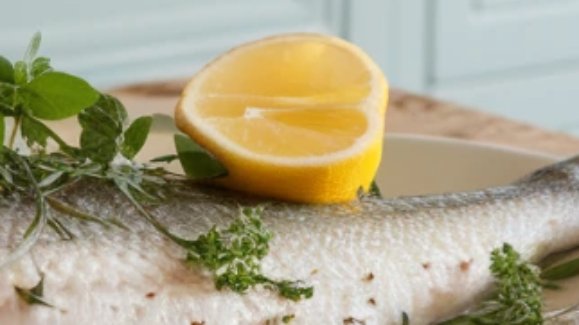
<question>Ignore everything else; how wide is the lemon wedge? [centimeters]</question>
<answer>6.7</answer>
